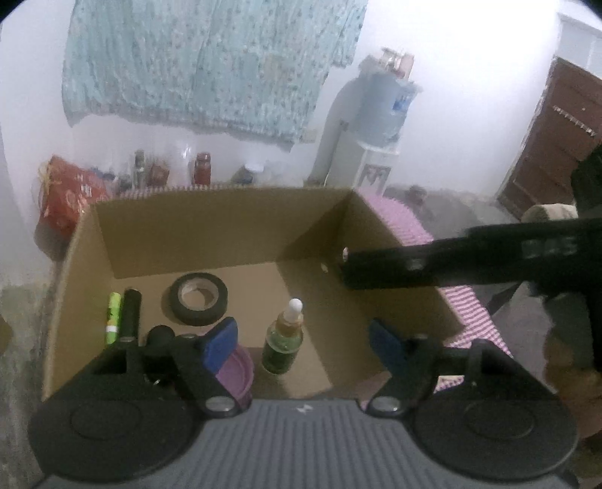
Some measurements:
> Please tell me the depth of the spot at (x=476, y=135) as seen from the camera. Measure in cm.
177.5 cm
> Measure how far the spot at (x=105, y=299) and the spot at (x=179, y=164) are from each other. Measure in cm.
114.9 cm
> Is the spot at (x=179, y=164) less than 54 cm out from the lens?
Nope
